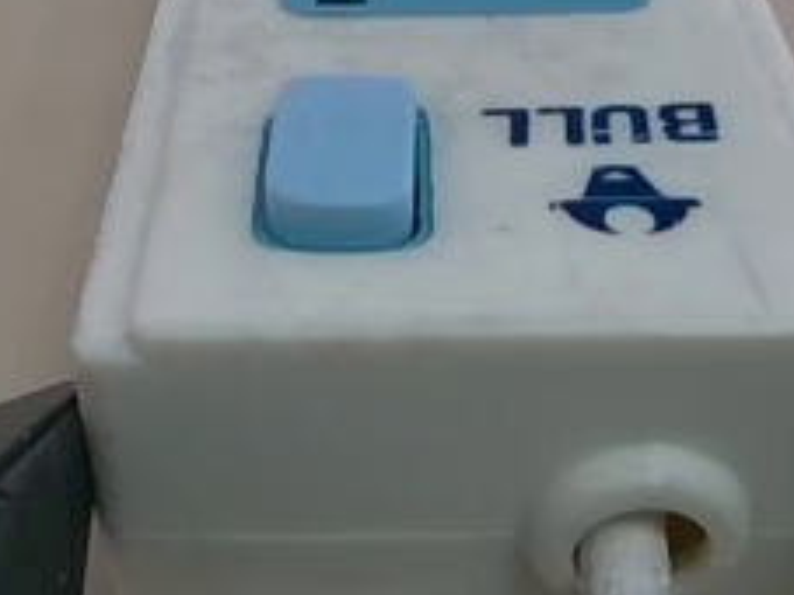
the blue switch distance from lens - 3.9 inches
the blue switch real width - 0.4 inches
